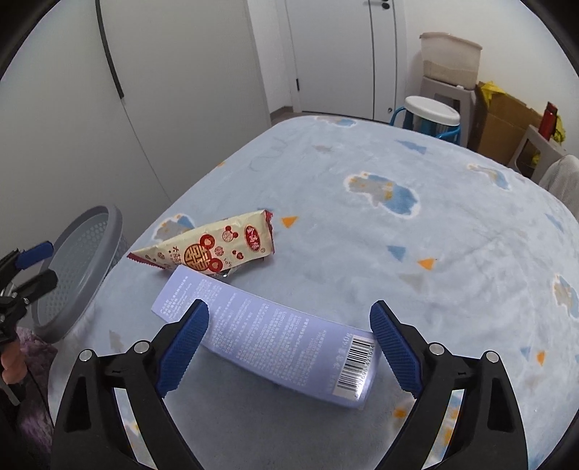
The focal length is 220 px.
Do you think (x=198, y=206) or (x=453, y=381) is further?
(x=198, y=206)

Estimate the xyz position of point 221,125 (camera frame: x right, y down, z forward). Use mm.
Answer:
(-226, -383, 636)

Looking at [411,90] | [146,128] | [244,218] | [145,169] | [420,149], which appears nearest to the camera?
[244,218]

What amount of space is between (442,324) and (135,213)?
66.5 centimetres

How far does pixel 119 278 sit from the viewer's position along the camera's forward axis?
0.641 ft

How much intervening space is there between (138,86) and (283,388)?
2.115 ft

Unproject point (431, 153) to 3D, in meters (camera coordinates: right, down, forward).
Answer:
(0.218, -0.137, 0.273)

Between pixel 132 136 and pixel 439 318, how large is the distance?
0.658 metres

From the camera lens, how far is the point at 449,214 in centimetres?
19.2

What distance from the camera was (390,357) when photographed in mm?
83

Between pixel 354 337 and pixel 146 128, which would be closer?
pixel 354 337

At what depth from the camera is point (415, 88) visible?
102.9cm

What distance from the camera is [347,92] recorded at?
133.6 centimetres

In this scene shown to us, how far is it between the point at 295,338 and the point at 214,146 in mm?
697

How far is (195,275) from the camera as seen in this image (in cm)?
14.6

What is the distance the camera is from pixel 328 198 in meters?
0.228

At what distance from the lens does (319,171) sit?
26.2cm

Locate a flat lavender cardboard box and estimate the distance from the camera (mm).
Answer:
(267, 343), 112 mm
